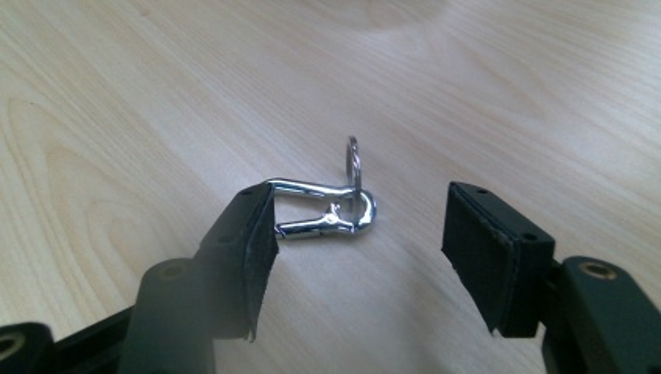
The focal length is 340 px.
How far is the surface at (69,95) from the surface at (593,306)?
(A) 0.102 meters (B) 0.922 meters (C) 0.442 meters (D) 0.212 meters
(D)
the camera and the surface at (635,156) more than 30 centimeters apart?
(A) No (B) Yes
(A)
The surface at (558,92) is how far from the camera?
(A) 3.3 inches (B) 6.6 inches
(B)
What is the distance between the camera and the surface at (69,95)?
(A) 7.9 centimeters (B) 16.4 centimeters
(B)
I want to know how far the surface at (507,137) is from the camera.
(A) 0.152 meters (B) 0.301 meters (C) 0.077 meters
(A)
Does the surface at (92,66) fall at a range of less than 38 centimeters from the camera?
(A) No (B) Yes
(B)
